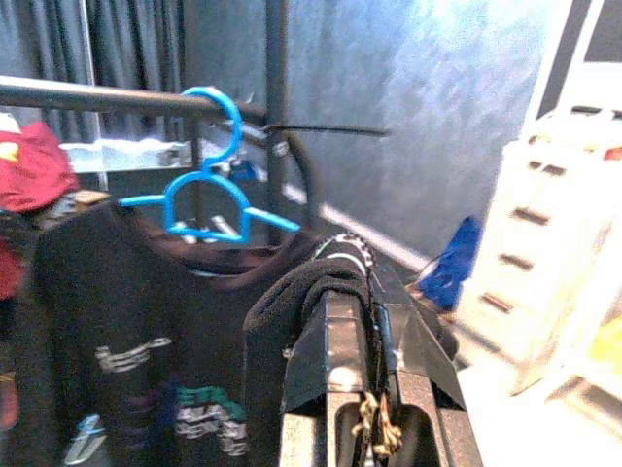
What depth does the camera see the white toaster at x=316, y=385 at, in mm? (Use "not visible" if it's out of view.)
not visible
Can you see the black cloth? True or false?
true
Tell me the distance from the viewpoint to the rail at x=87, y=97. Measure in mm. (Use "not visible" if it's out of view.)
286 mm
